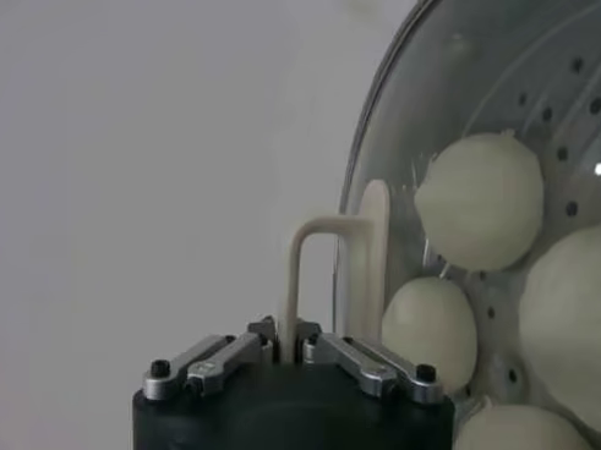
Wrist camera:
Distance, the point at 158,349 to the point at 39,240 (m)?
0.193
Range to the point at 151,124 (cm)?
47.4
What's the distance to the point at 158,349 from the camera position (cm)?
47.4
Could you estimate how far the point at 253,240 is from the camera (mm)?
494
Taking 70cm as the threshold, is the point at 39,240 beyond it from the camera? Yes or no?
No
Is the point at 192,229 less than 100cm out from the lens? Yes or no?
Yes
